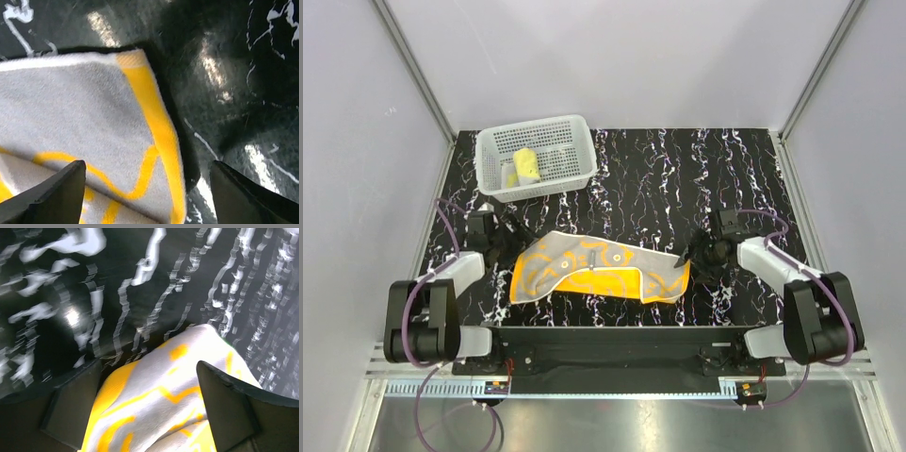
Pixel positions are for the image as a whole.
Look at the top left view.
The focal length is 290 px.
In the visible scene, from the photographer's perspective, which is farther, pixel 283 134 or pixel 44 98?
pixel 44 98

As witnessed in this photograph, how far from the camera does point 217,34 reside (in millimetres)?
113

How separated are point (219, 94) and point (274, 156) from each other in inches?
1.63

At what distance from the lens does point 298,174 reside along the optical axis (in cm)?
13.9

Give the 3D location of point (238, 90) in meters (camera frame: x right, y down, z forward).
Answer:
(0.038, -0.009, 0.124)

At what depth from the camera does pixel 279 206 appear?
0.086 m

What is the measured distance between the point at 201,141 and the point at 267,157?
0.107 ft

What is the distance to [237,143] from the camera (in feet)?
0.467

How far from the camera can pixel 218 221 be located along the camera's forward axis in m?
0.128

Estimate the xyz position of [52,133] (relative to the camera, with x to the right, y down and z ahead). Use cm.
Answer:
(-6.4, 1.5, 19.4)

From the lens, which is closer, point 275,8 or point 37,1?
point 275,8

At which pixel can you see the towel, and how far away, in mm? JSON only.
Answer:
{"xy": [126, 165], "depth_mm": 186}

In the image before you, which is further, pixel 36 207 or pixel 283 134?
pixel 283 134

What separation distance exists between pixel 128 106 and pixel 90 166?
0.238 feet

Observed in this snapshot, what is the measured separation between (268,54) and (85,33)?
8.0 centimetres

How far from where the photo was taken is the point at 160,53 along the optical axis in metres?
0.128

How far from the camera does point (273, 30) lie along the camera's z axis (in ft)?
0.342

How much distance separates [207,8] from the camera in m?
0.109
